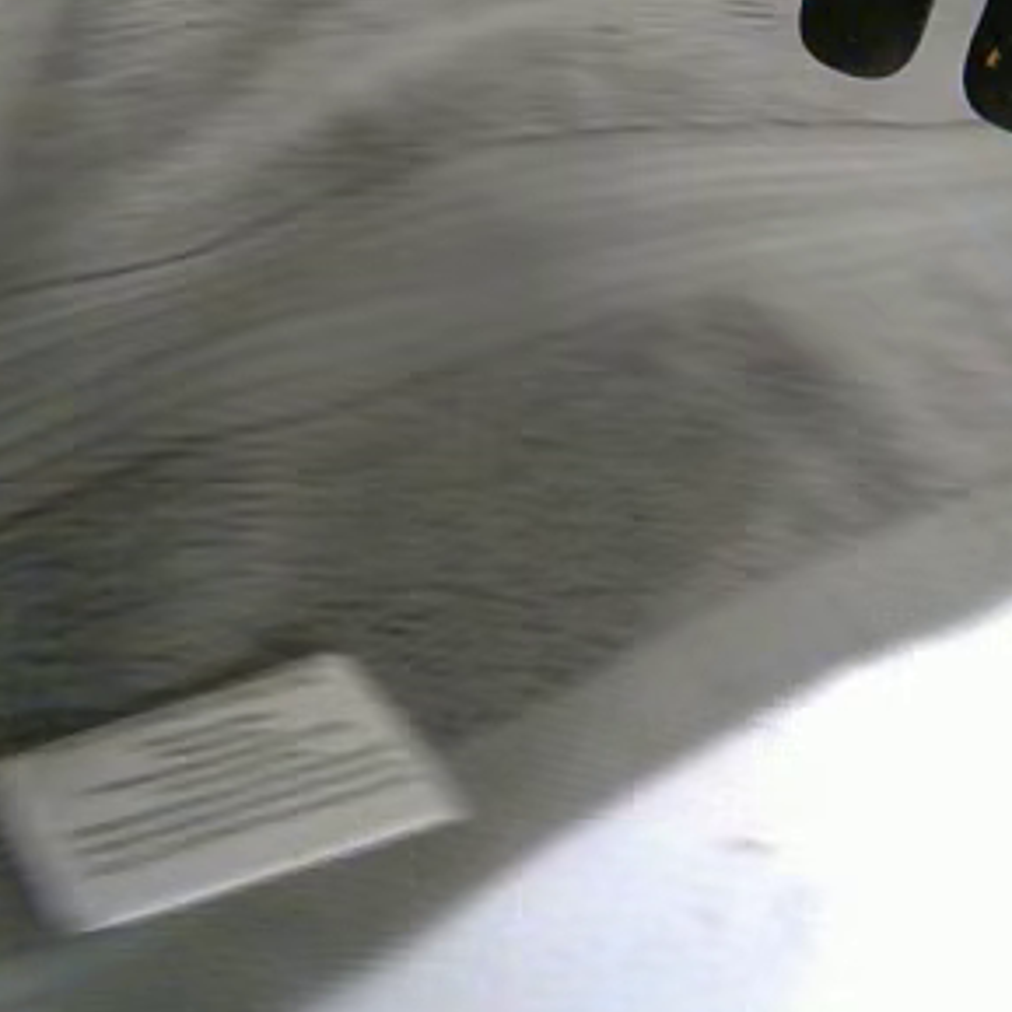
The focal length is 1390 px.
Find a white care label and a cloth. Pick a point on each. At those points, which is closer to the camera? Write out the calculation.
White care label: at (225, 789), depth ≈ 17.4 cm
Cloth: at (558, 386), depth ≈ 23.9 cm
Comparison: 17.4 < 23.9
Closer to the camera: white care label
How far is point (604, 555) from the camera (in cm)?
22.3
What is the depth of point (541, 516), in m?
0.222
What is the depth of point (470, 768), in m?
0.191
